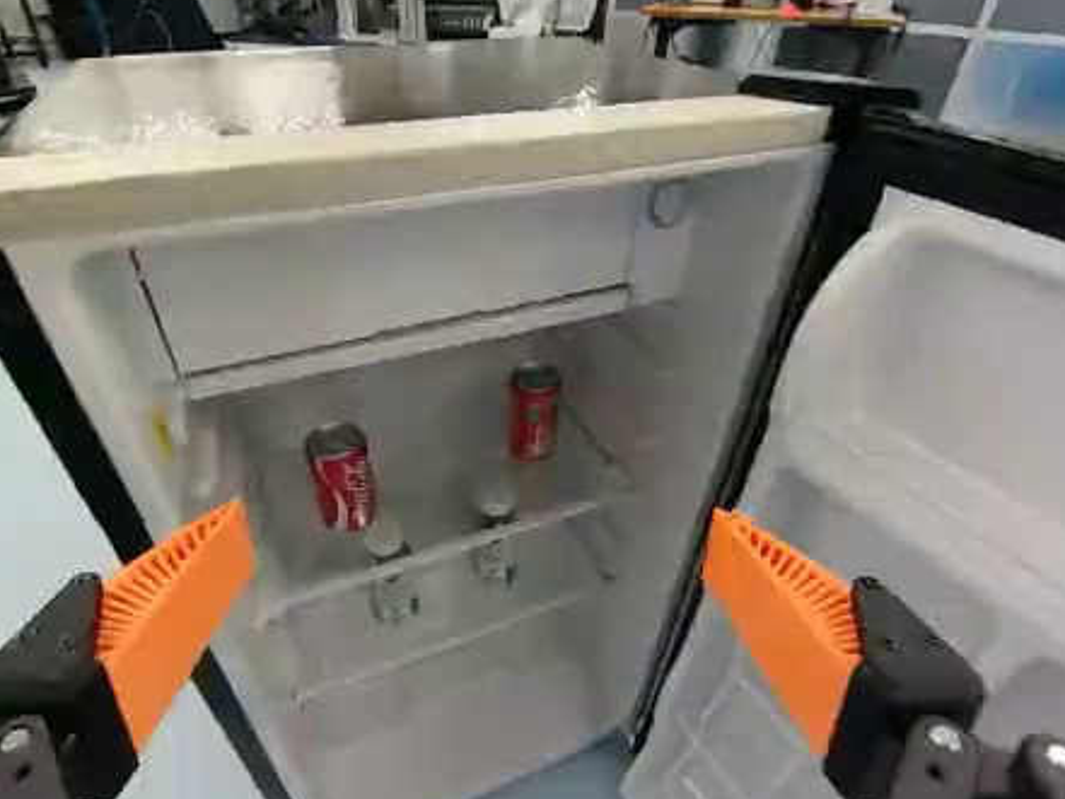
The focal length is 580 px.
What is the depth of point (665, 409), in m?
0.546
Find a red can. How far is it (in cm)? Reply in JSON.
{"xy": [336, 476], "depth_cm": 54.0}
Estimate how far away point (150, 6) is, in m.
4.615
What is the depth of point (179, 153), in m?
0.252
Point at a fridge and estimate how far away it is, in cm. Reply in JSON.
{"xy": [416, 778], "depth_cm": 74.8}
